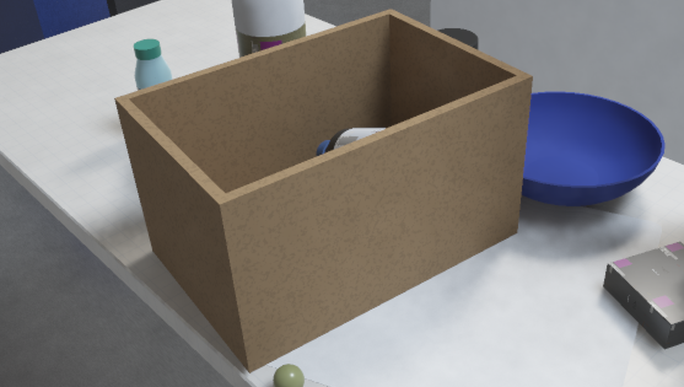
* **the spot at (316, 74) distance from viewpoint:** 778 millimetres.
* **depth at the ball at (289, 380):** 599 millimetres.
* **the box at (674, 294) depth:** 644 millimetres.
* **the bowl at (586, 149) distance from viewpoint:** 867 millimetres.
* **3D dist the box at (674, 294) to the bowl at (586, 149):** 259 millimetres.
* **deeper object, the spot at (647, 106) vs the spot at (365, 172):** The spot at (647, 106).
* **the spot at (683, 307) distance to camera:** 631 millimetres.
* **true distance the spot at (683, 307) to the ball at (289, 380):** 322 millimetres.
